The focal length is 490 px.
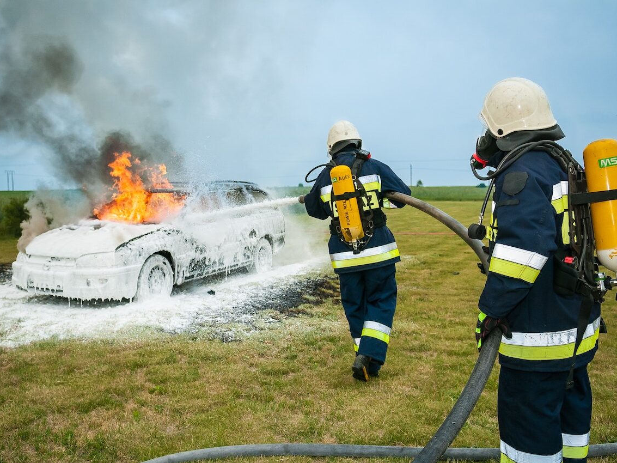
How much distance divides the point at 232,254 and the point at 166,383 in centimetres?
385

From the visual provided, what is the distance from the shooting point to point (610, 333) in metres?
5.62

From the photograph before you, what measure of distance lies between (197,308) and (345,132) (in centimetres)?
342

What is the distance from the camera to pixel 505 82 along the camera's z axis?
2646 millimetres

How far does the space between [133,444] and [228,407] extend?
29.7 inches

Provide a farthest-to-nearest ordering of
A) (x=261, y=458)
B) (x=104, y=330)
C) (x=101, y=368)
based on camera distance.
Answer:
(x=104, y=330)
(x=101, y=368)
(x=261, y=458)

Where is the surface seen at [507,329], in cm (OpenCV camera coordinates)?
(95, 47, 237)

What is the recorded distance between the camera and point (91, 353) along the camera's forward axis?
196 inches

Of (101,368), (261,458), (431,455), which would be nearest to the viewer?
(431,455)

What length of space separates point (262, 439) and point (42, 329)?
3.75 metres

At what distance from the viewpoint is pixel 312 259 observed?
1114 centimetres

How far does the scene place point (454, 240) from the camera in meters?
14.2

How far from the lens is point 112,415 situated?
12.1 feet

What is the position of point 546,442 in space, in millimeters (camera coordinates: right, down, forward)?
(1103, 976, 2309)

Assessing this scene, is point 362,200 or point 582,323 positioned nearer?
point 582,323

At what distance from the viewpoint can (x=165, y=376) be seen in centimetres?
437

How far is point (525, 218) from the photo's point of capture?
219cm

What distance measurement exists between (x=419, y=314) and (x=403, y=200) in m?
2.65

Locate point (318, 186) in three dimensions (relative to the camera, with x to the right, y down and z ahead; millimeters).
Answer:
(96, -425, 4631)

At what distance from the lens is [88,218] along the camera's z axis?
24.4 feet

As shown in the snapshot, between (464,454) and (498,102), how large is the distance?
208 cm

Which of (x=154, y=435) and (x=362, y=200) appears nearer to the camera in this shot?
(x=154, y=435)

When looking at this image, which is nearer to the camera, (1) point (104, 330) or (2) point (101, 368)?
(2) point (101, 368)
